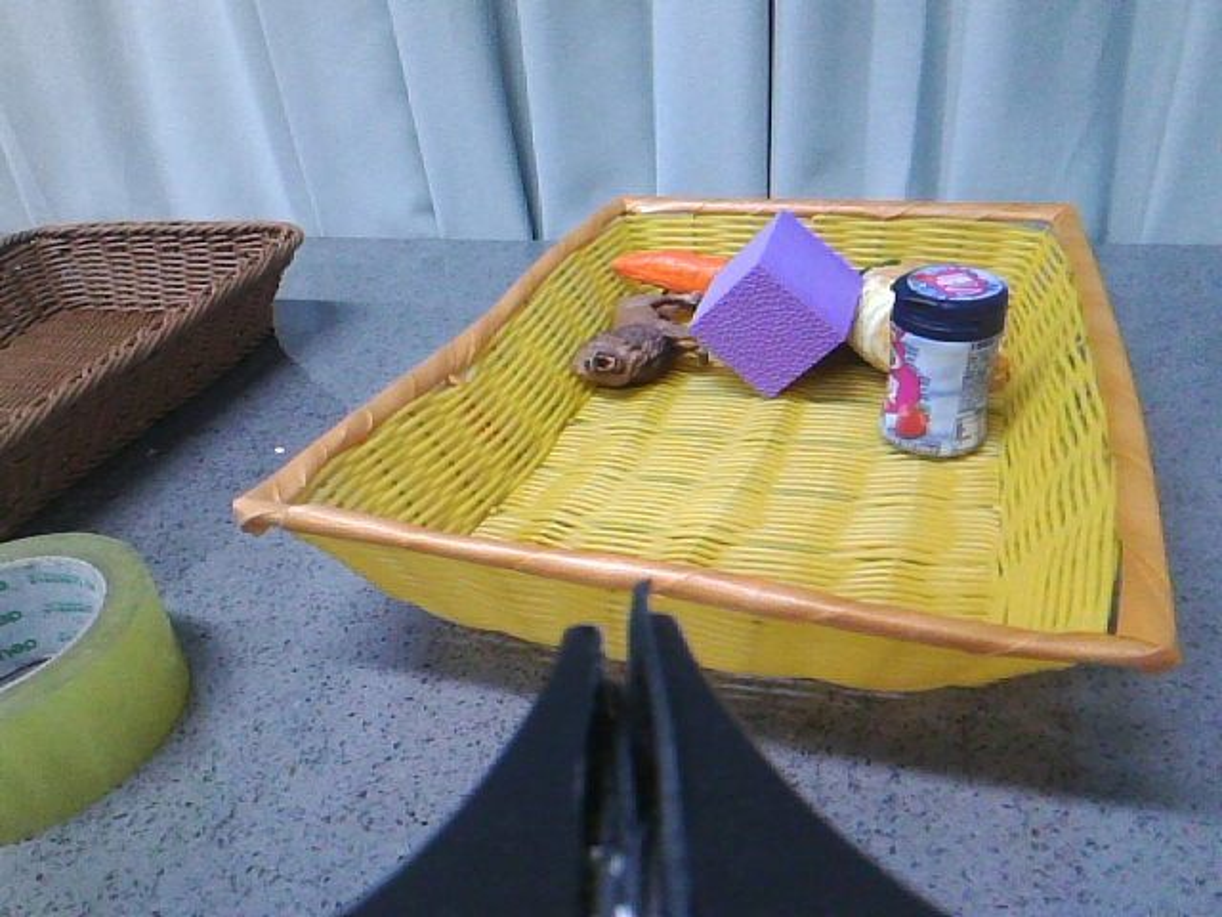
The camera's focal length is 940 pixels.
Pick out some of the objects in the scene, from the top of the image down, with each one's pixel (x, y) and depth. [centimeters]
1. orange toy carrot: [669, 270]; 56.3 cm
2. purple cube: [787, 298]; 46.3 cm
3. jar with dark lid: [948, 319]; 40.7 cm
4. brown woven basket: [105, 329]; 66.3 cm
5. brown toy animal: [648, 335]; 51.7 cm
6. beige plastic toy: [869, 337]; 47.9 cm
7. yellow basket: [489, 486]; 43.3 cm
8. green tape roll: [94, 673]; 31.6 cm

